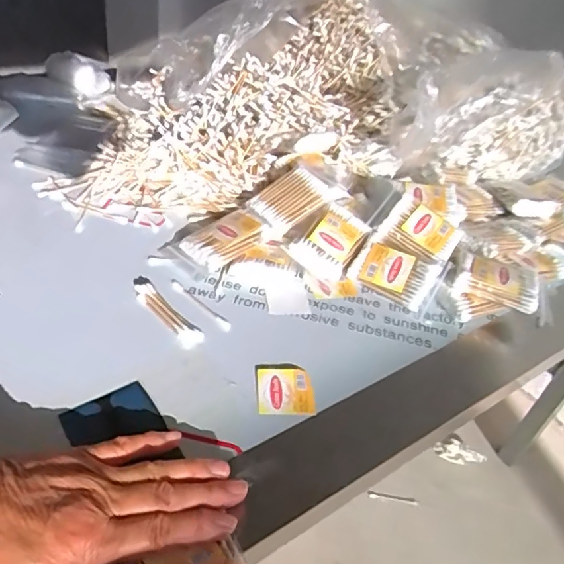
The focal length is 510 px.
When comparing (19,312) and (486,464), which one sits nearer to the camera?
(19,312)

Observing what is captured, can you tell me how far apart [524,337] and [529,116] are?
310mm

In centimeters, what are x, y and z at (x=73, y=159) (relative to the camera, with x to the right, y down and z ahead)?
(-24.0, -14.1, 59.4)

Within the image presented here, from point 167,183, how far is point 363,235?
223 mm

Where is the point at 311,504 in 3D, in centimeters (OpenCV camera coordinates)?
(1.9, 14.5, 33.5)

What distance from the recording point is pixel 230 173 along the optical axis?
0.578 m

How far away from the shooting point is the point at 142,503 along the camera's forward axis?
294mm

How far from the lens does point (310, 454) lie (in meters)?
0.359

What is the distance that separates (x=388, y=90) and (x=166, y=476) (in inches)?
23.02

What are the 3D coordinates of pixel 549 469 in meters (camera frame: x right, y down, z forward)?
(0.474, 0.332, 0.911)

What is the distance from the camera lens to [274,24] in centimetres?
81.6

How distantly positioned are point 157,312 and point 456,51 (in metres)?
0.593

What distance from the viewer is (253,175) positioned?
0.578 m

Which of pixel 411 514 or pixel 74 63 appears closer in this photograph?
pixel 74 63

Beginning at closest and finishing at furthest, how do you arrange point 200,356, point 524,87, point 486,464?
point 200,356 → point 524,87 → point 486,464

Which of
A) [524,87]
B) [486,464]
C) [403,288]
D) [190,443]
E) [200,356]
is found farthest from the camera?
[486,464]

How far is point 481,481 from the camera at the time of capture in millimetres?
875

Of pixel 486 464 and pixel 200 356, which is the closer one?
pixel 200 356

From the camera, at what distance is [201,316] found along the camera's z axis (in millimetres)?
446

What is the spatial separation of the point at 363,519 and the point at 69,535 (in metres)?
0.628

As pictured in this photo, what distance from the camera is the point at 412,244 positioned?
50.8cm

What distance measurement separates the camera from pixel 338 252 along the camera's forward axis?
0.498 meters

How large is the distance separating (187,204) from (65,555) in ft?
1.212
